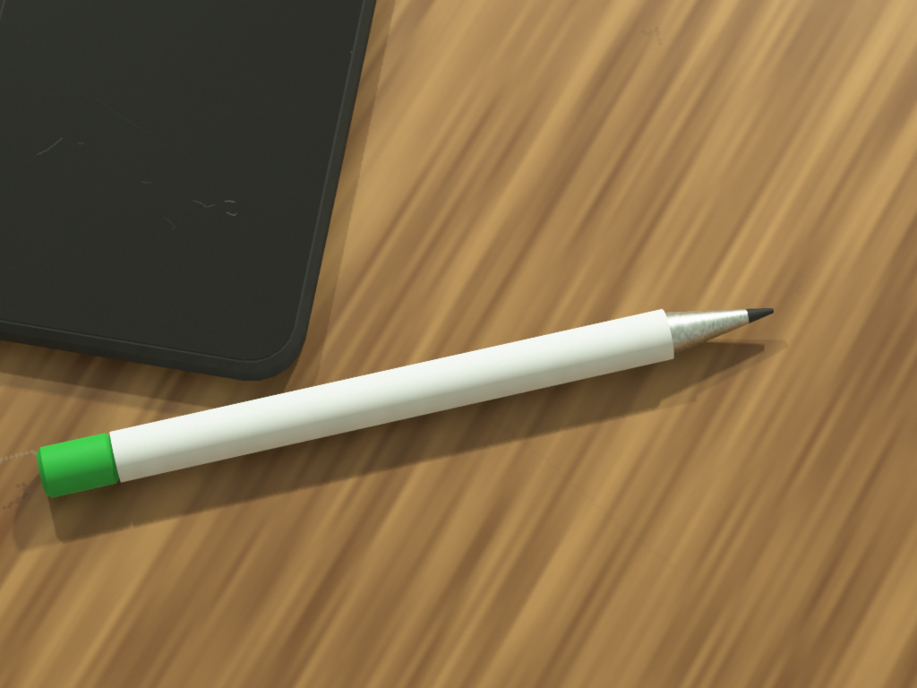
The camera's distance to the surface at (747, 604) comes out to 58.7 centimetres.
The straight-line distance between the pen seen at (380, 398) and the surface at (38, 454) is 6.7 centimetres.
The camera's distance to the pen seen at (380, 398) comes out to 59.1 centimetres.
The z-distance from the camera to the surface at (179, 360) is 59.7 centimetres.
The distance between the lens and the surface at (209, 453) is 59.0 centimetres.
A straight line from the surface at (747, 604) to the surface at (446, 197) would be 10.3 centimetres long.
